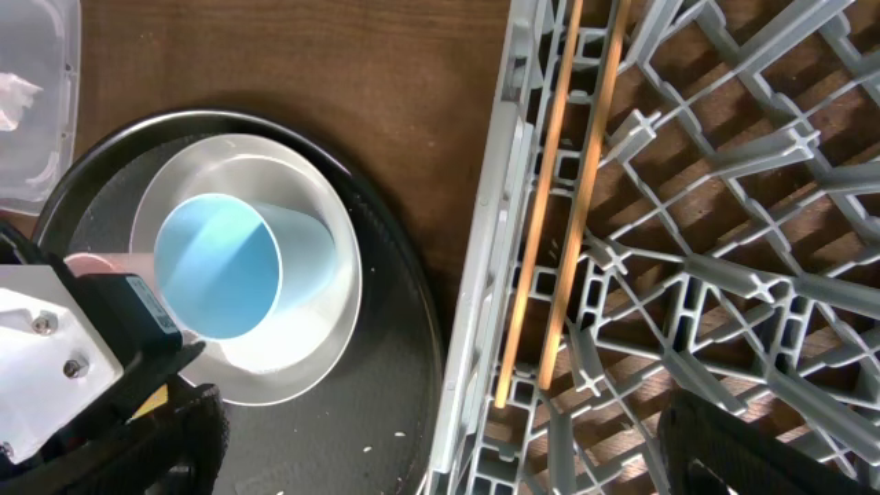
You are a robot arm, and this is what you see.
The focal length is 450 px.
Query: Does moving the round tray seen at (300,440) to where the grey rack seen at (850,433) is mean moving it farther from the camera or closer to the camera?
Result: closer
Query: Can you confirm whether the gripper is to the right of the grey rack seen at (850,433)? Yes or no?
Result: no
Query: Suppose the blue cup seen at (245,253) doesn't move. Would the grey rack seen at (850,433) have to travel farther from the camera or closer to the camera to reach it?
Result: farther
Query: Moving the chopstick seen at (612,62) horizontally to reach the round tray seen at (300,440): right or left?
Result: left
